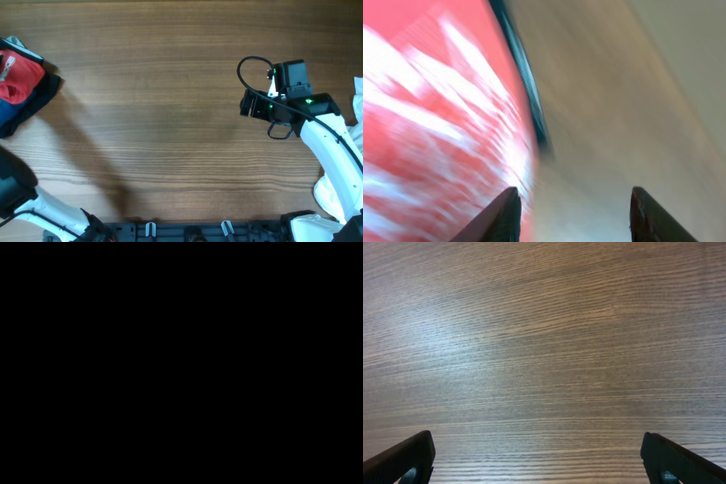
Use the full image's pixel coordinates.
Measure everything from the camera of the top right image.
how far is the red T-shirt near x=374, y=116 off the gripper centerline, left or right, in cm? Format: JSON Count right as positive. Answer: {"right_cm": -15.0}
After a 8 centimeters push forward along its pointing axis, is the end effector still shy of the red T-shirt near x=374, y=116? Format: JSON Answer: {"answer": true}
